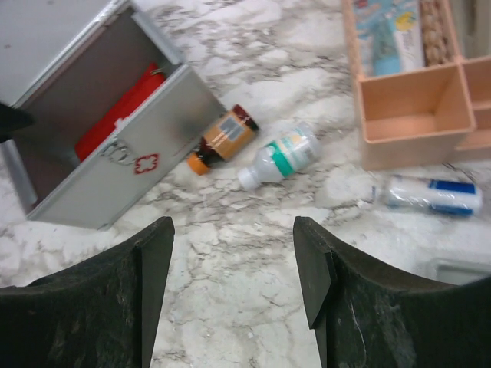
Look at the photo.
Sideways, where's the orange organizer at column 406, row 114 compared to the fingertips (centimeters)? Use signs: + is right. 18.9
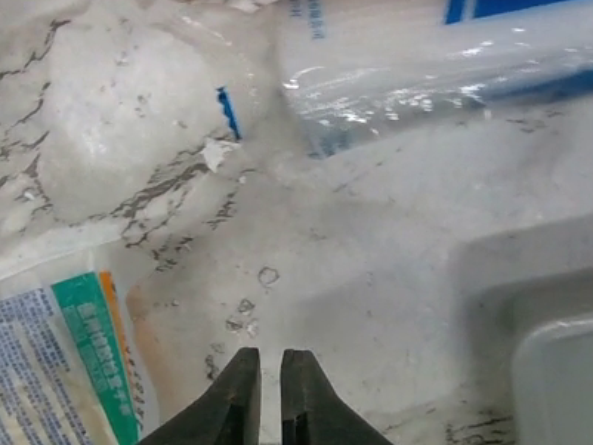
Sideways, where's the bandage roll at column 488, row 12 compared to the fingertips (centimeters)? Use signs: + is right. 4.5
